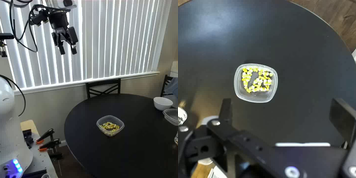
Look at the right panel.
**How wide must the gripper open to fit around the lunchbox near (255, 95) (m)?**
About 0.178 m

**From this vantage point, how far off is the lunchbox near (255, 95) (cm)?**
About 80.4 cm

